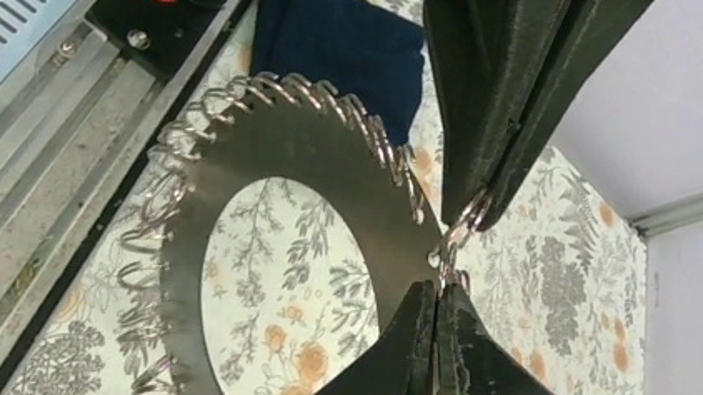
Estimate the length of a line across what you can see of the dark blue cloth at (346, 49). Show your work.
True span ~ 16.6 cm
Opposite edges: (258, 6), (421, 86)
Span in the image = sqrt((421 - 258)**2 + (86 - 6)**2) = 182 px
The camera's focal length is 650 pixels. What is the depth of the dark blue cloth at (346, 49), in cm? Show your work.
Distance from the camera = focal length * true span / span in the image = 650 * 16.6 / 182 = 59.3 cm
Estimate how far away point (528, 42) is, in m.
0.157
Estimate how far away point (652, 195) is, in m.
1.060
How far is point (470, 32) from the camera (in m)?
0.190
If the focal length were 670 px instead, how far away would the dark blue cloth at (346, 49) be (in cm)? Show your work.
Distance from the camera = focal length * true span / span in the image = 670 * 16.6 / 182 = 61.1 cm
